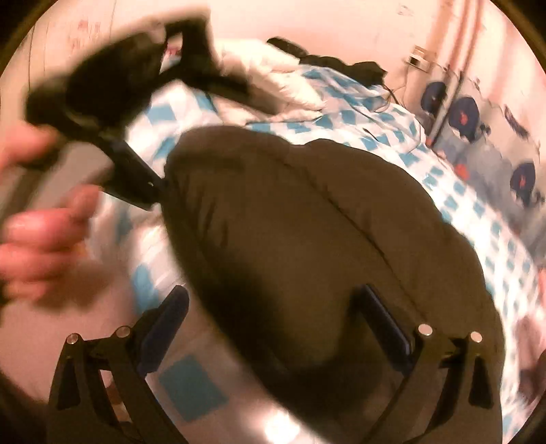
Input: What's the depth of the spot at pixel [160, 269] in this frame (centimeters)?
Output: 19.4
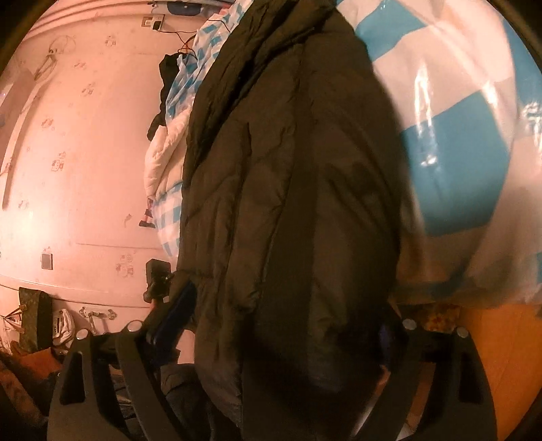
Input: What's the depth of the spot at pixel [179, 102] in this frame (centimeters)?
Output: 74.8
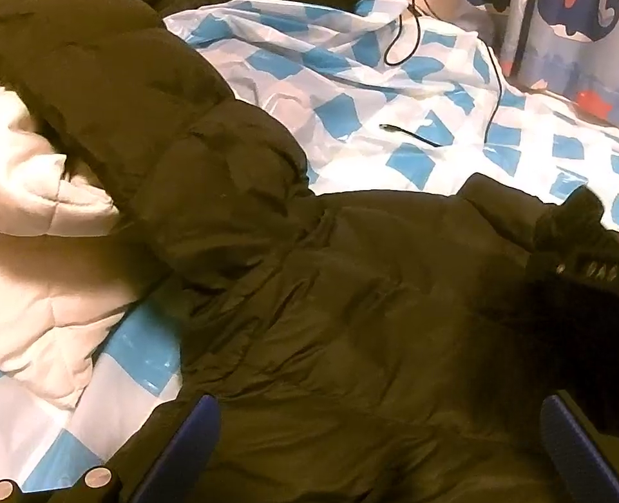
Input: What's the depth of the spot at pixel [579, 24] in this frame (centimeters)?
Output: 64.8
